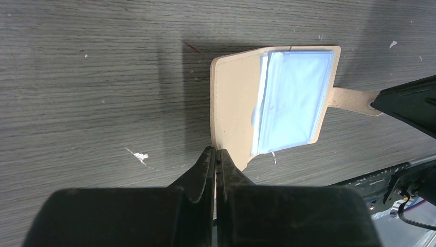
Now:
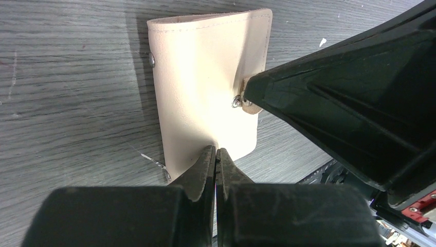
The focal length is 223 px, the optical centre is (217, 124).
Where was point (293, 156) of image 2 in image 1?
[357, 146]
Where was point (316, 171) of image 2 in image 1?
[384, 171]
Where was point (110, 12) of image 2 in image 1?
[246, 26]
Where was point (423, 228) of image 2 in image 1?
out of view
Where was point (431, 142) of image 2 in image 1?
out of view
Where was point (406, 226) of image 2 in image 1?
out of view
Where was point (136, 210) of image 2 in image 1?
on the gripper
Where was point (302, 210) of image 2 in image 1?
on the gripper
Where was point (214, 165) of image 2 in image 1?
on the gripper
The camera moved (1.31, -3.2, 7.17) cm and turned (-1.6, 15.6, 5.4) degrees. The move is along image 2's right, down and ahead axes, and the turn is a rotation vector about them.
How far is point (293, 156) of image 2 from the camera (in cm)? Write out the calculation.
Match in image 1: (357, 146)
Lens distortion: small
With the camera's turn undone = (357, 146) rotated by (1.6, -15.6, -5.4) degrees = (284, 128)
Shift in y = 128 - 156 = -28 px
Pixels from centre = 128 - 124 = 4 px
Depth = (focal length * move down - pixels from centre * move ahead) / shift = (223 * (-3.2) - 4 * 7.17) / (-28) = (-713.6 - 28.68) / (-28) = -742.28 / (-28) = 26.5 cm
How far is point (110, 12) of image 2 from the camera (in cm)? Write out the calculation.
Match in image 1: (246, 26)
Lens distortion: small
With the camera's turn undone = (246, 26) rotated by (1.6, -15.6, -5.4) degrees = (175, 18)
Shift in x = 175 - 110 = 65 px
Pixels from centre = 175 - 217 = -42 px
Depth = (focal length * move right - pixels from centre * move ahead) / shift = (223 * 1.31 - (-42) * 7.17) / 65 = (292.13 - (-301.14)) / 65 = 593.27 / 65 = 9.1 cm
